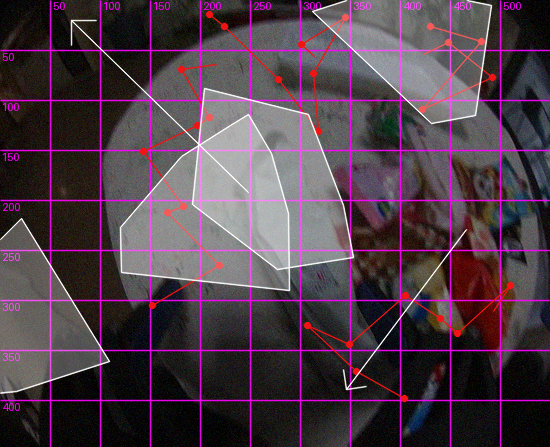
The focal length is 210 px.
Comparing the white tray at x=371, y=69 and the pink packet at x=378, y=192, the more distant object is the white tray.
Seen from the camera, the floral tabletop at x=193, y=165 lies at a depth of 170 mm.
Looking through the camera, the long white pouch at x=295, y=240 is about 119 mm away.
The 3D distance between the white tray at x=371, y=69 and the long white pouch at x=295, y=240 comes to 310 mm.
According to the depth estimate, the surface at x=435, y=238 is 108 mm from the camera.
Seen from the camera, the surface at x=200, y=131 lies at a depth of 188 mm.
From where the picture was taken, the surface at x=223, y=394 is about 107 mm away.
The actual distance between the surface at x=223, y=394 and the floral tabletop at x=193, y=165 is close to 181 mm.
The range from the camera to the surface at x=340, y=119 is 198 mm.
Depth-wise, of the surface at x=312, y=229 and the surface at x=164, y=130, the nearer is the surface at x=312, y=229.
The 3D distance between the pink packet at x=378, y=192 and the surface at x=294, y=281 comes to 83 mm.
